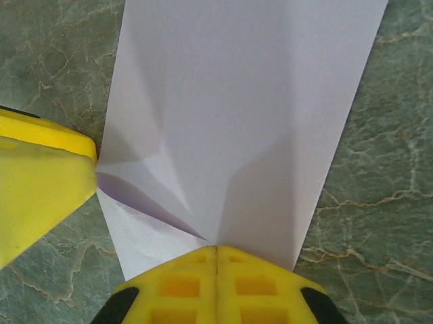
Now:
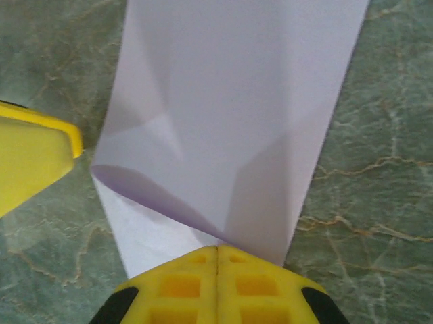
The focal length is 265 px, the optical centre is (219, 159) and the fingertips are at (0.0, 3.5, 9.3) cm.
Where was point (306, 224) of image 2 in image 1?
[315, 256]
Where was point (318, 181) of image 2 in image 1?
[329, 211]
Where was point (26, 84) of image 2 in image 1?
[17, 91]
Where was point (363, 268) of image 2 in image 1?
[377, 306]
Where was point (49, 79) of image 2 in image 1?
[42, 88]
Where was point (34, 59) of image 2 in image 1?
[27, 66]
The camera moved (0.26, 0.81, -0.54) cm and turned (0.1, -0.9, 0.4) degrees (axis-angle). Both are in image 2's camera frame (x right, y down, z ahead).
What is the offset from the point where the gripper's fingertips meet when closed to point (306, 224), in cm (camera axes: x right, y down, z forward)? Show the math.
Same point in image 1: (315, 256)
Lens distortion: small
With the camera's turn undone = (315, 256) rotated by (-0.1, 0.9, -0.4) degrees = (320, 256)
Disparity in y = 256 - 224 = 32 px
Pixels from centre = 256 - 159 = 97 px
Depth = (focal length · move down - pixels from centre · move ahead) / disparity = (265 · 0.81 - 97 · (-0.54)) / 32 = (214.65 - (-52.38)) / 32 = 267.03 / 32 = 8.3 cm
Right of the camera = (x - centre x) · depth / focal length = (306 - 219) · 8.3 / 265 = 2.7 cm
Down from the camera = (y - centre y) · depth / focal length = (224 - 159) · 8.3 / 265 = 2.0 cm
From the fingertips = (right, down, depth) - fingertips = (2.7, 2.0, 8.3) - (0.0, 3.5, 9.3) = (2.7, -1.5, -1.0) cm
If I closed now, would that point be between the fingertips? maybe
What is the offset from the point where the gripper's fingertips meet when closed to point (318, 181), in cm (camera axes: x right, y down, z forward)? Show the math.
Same point in image 1: (329, 211)
Lens distortion: small
With the camera's turn undone = (329, 211) rotated by (-0.1, 0.9, -0.4) degrees = (334, 211)
Disparity in y = 211 - 181 = 30 px
Pixels from centre = 211 - 159 = 52 px
Depth = (focal length · move down - pixels from centre · move ahead) / disparity = (265 · 0.81 - 52 · (-0.54)) / 30 = (214.65 - (-28.08)) / 30 = 242.73 / 30 = 8.1 cm
Right of the camera = (x - centre x) · depth / focal length = (318 - 219) · 8.1 / 265 = 3.0 cm
Down from the camera = (y - centre y) · depth / focal length = (181 - 159) · 8.1 / 265 = 0.7 cm
From the fingertips = (right, down, depth) - fingertips = (3.0, 0.7, 8.1) - (0.0, 3.5, 9.3) = (3.0, -2.8, -1.2) cm
If I closed now, would that point be between the fingertips? no
